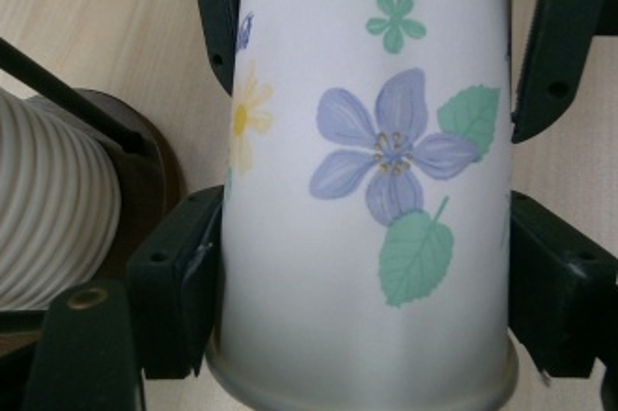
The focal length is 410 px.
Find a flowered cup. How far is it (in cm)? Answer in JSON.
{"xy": [361, 324], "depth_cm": 5.5}
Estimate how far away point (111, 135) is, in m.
0.14
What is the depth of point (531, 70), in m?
0.07
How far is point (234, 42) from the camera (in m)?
0.09
